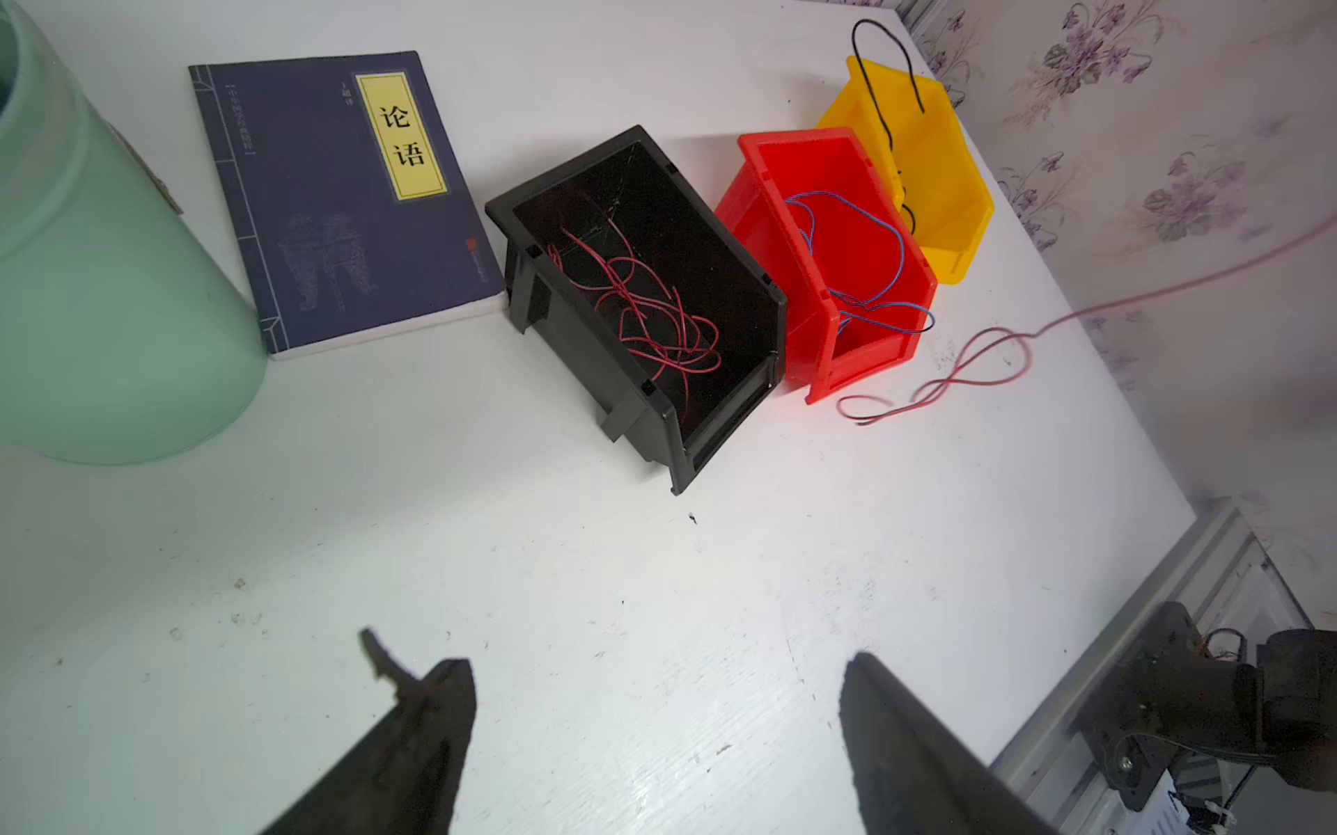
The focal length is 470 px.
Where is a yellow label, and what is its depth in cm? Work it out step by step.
Pixel: (392, 108)
Edge pixels: (380, 73), (423, 196)
Size in the image = √((423 − 380)² + (196 − 73)²) = 130 px
True size ≈ 9.1 cm
Distance = focal length × true size ÷ size in the image = 470 × 9.1 ÷ 130 = 32.9 cm
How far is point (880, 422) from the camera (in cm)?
40.2
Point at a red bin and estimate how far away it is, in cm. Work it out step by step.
Pixel: (796, 161)
Edge pixels: (776, 133), (880, 370)
Size in the image = √((880 − 776)² + (370 − 133)²) = 259 px
True size ≈ 18.6 cm
Distance = focal length × true size ÷ size in the image = 470 × 18.6 ÷ 259 = 33.8 cm
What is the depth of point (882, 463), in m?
0.389
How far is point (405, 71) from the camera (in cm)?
32.3
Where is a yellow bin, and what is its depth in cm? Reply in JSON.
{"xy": [930, 178], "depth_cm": 46.5}
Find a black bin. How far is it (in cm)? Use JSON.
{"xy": [620, 184], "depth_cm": 31.9}
